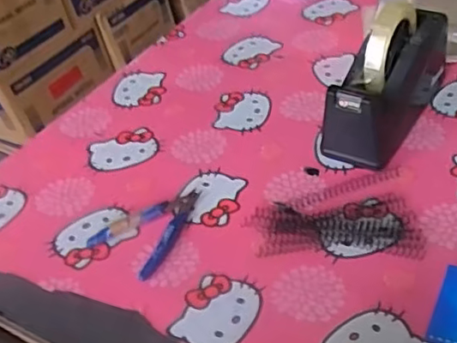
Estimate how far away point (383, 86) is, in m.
0.638
